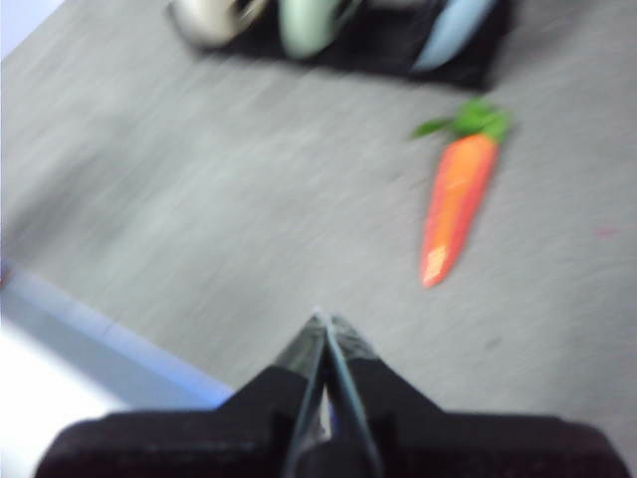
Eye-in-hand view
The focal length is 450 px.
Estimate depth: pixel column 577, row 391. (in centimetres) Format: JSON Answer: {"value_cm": 31.0}
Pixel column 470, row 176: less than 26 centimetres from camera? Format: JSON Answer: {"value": false}
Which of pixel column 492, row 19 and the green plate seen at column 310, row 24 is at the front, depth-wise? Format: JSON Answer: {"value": "pixel column 492, row 19"}
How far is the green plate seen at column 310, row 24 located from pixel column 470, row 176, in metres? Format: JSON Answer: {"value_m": 0.235}
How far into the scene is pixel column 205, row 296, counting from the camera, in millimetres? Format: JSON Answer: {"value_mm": 425}
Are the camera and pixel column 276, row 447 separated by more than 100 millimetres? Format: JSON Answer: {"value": false}
